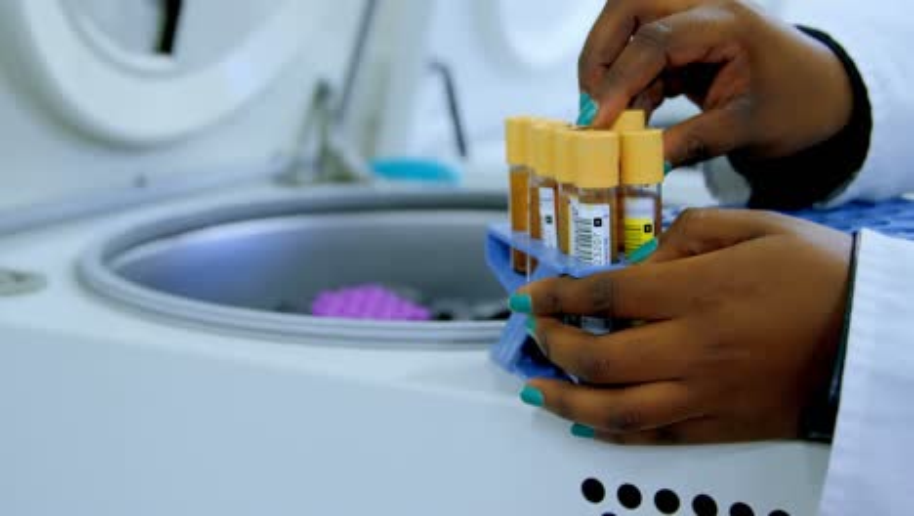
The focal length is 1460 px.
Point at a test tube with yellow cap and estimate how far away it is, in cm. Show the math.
Pixel: (596, 206)
Edge pixels: (596, 131), (596, 333)
Size in pixels = 333 - 131 = 202 px
Actual size ~ 7.9 cm
Distance = focal length * actual size / size in pixels = 1460 * 7.9 / 202 = 57.1 cm
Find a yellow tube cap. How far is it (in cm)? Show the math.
Pixel: (596, 159)
Edge pixels: (594, 131), (598, 186)
Size in pixels = sqrt((598 - 594)**2 + (186 - 131)**2) = 55 px
Actual size ~ 2.1 cm
Distance = focal length * actual size / size in pixels = 1460 * 2.1 / 55 = 55.7 cm
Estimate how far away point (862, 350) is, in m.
0.545
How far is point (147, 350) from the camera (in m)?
0.683
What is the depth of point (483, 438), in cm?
60.7
